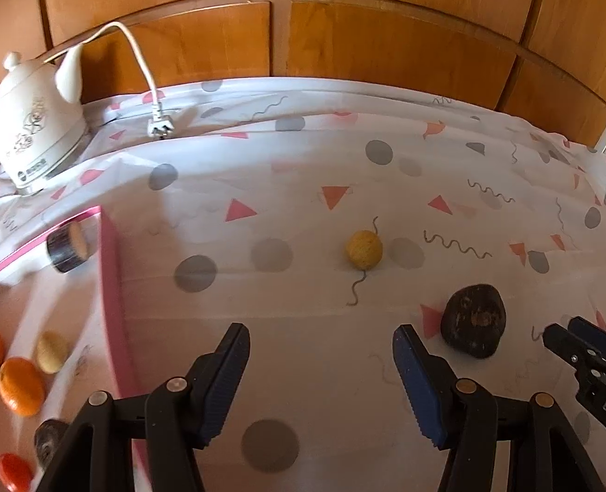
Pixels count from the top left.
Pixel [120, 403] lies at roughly 66 millimeters from the camera.
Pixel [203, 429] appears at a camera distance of 61 millimeters.
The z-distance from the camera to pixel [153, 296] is 172 millimeters.
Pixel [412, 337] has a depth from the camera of 99 millimeters.
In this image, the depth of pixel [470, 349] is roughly 149 millimeters.
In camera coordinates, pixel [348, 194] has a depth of 246 millimeters.
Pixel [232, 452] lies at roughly 119 millimeters from the camera.
